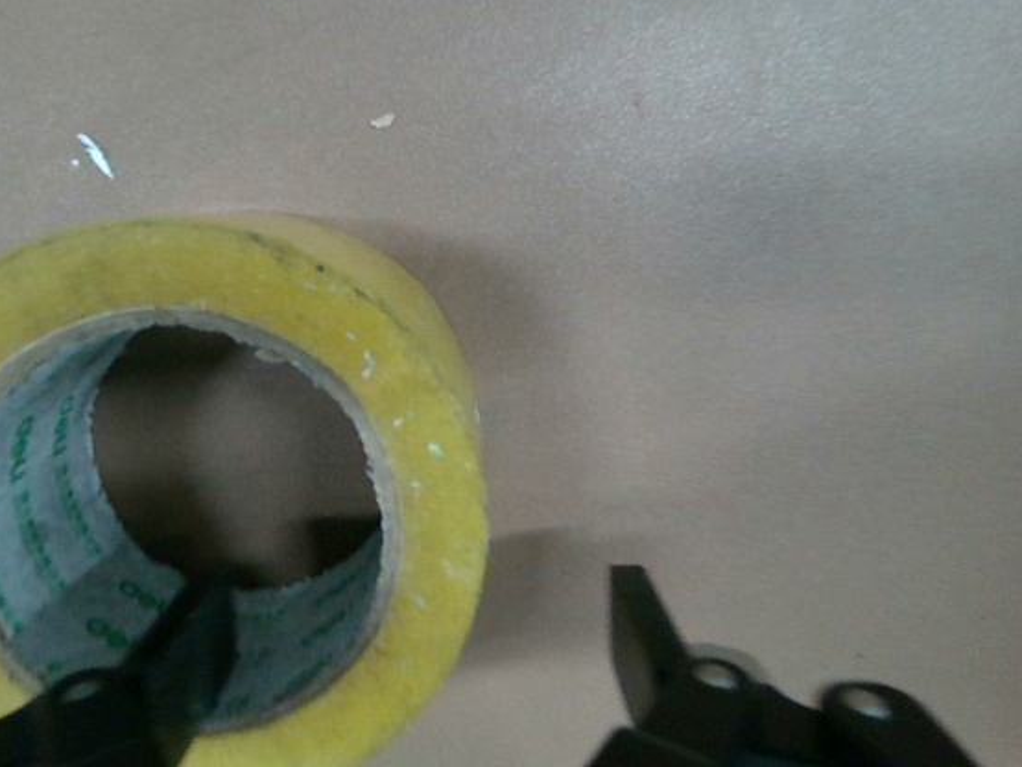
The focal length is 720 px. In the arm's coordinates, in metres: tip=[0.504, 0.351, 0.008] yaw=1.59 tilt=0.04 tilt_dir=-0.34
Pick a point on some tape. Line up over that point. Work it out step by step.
Tape: at (15, 583)
Spot straight below the gripper: (422, 587)
Offset right in the image: about -0.076 m
Offset up in the image: about 0.016 m
Image right, in the arm's axes = (cos(yaw), sin(yaw)) = (cos(1.59), sin(1.59)) = (-0.019, 1.000)
Image up, in the arm's axes = (-sin(yaw), cos(yaw)) = (-1.000, -0.019)
Move = offset right * image right + offset up * image up = -0.076 * (-0.019, 1.000) + 0.016 * (-1.000, -0.019) = (-0.015, -0.076) m
Goal = tip + move = (0.504, 0.351) + (-0.015, -0.076) = (0.489, 0.275) m
Length of the move = sqrt((-0.015)^2 + (-0.076)^2) = 0.077 m
Already lined up (within 0.02 m)? 0.077 >= 0.02, so no
